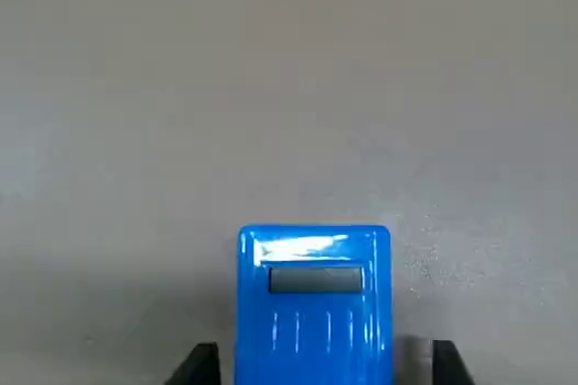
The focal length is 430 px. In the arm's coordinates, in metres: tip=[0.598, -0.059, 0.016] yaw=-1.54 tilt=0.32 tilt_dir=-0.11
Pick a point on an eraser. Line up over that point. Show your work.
Eraser: at (314, 299)
Spot straight below the gripper: (329, 350)
Gap right in the picture ≈ -0.003 m
Gap up in the picture ≈ 0.018 m
Picture right, in the arm's axes = (cos(yaw), sin(yaw)) = (cos(-1.54), sin(-1.54)) = (0.031, -1.000)
Picture up, in the arm's axes = (-sin(yaw), cos(yaw)) = (1.000, 0.031)
Move = gap right × picture right + gap up × picture up = -0.003 × (0.031, -1.000) + 0.018 × (1.000, 0.031) = (0.018, 0.004) m
Goal = tip + move = (0.598, -0.059) + (0.018, 0.004) = (0.616, -0.055) m
Distance to move = √(0.018² + 0.004²) = 0.018 m
Lined up before the move (within 0.02 m)? 0.018 < 0.02, so yes
